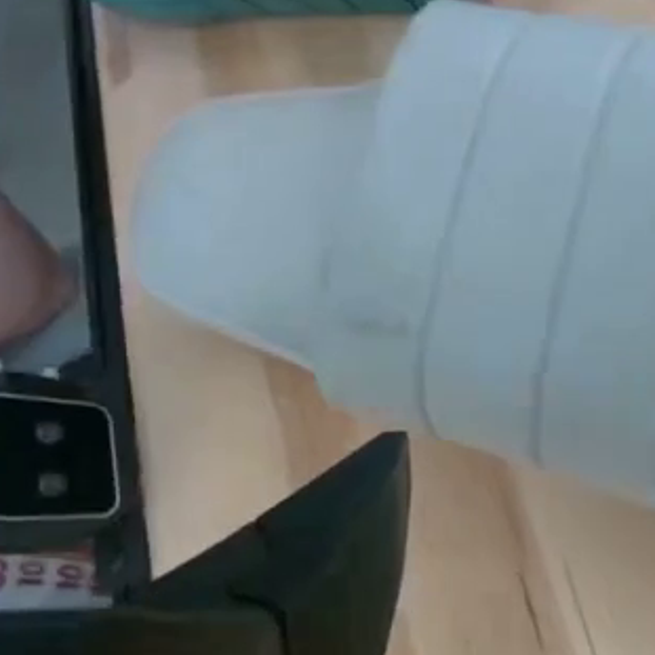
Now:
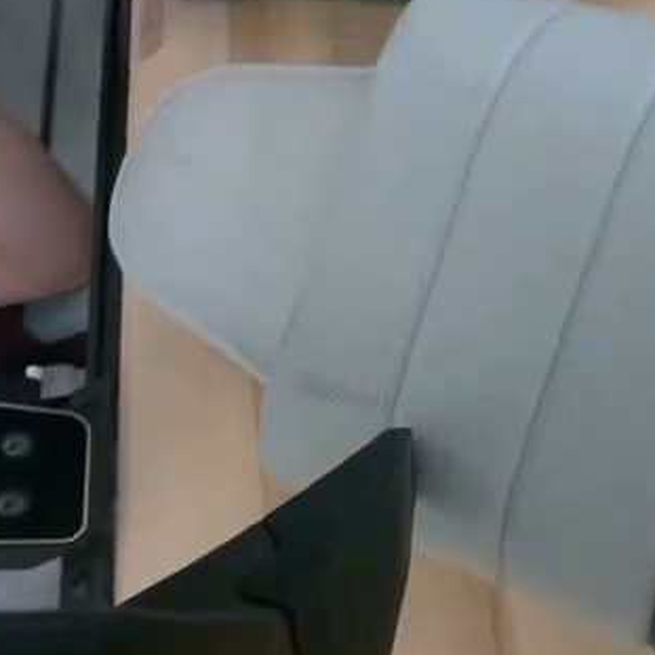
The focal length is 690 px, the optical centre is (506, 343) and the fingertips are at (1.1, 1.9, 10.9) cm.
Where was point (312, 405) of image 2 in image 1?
[358, 333]
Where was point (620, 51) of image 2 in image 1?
[580, 49]
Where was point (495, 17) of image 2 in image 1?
[480, 34]
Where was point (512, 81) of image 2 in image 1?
[499, 83]
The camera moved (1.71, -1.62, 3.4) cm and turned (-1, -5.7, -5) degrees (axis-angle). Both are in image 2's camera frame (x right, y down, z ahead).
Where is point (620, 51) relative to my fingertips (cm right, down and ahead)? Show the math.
Match in image 1: (580, 49)
Lens distortion: small
With the camera's turn undone = (580, 49) rotated by (1, 5.7, 5) degrees = (678, 40)
Parallax in x = 678 - 620 = 58 px
Pixels from centre = 678 - 506 = 172 px
Depth = (focal length * move right - pixels from centre * move ahead) / parallax = (690 * 1.71 - 172 * 3.4) / 58 = (1179.9 - 584.8) / 58 = 595.1 / 58 = 10.3 cm
Right of the camera = (x - centre x) * depth / focal length = (620 - 506) * 10.3 / 690 = 1.7 cm
Down from the camera = (y - centre y) * depth / focal length = (51 - 343) * 10.3 / 690 = -4.4 cm
From the fingertips = (right, down, depth) - fingertips = (1.7, -4.4, 10.3) - (1.1, 1.9, 10.9) = (0.6, -6.3, -0.6) cm
Would closing now pinch that exact spot? no
